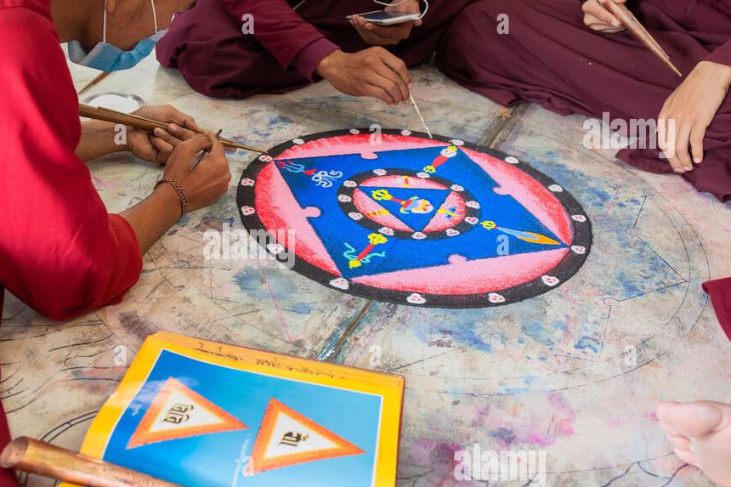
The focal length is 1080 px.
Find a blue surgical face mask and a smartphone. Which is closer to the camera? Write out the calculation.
Blue surgical face mask: pixel (112, 52), depth ~ 131.4 cm
Smartphone: pixel (386, 16), depth ~ 169.5 cm
Comparison: 131.4 < 169.5
Closer to the camera: blue surgical face mask
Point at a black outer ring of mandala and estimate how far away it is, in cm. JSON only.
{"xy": [429, 301], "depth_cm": 126.6}
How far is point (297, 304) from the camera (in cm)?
126.0
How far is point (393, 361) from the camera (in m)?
1.187
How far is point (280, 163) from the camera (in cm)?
152.7
